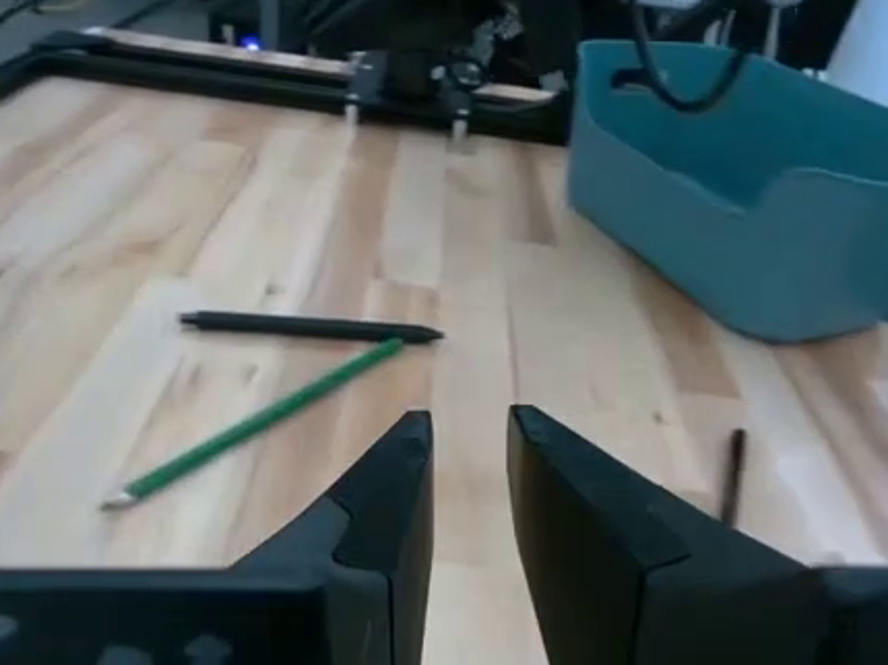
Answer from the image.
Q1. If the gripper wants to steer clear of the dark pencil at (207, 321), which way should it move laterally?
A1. right

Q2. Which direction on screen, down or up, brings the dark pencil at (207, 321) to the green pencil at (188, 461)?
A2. down

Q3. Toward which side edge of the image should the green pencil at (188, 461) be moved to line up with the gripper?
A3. right

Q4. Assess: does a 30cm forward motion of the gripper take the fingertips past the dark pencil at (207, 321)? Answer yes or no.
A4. yes

